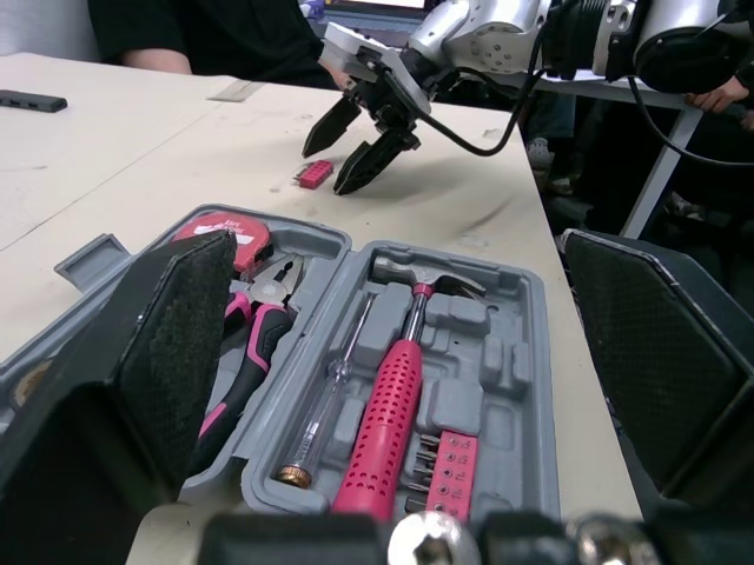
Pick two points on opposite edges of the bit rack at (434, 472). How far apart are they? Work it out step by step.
Physical size ≈ 2.4 cm
Opposite edges: (413, 469), (473, 478)
Apparent size = sqrt((473 - 413)^2 + (478 - 469)^2) = 61 px
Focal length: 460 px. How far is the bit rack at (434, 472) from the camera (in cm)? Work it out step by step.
Depth = focal length * physical size / apparent size = 460 * 2.4 / 61 = 18.1 cm
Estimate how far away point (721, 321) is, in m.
0.060
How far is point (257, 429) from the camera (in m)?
0.188
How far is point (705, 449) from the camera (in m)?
0.061
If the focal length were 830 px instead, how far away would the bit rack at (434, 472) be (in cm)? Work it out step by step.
Depth = focal length * physical size / apparent size = 830 * 2.4 / 61 = 32.7 cm
